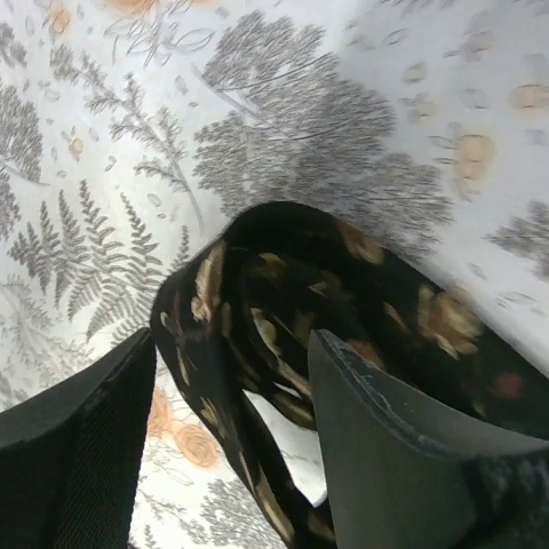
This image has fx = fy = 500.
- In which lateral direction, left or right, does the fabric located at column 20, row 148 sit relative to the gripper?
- Left
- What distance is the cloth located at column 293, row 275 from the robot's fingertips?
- 2.3 inches
